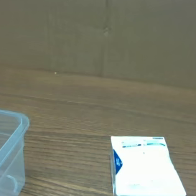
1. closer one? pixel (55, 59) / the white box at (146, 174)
the white box at (146, 174)
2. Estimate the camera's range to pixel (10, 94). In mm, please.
520 millimeters
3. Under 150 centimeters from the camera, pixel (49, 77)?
yes
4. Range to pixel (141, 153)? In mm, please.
318 millimeters
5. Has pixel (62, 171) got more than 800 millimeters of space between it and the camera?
no
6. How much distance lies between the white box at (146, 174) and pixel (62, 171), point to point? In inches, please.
4.7 inches
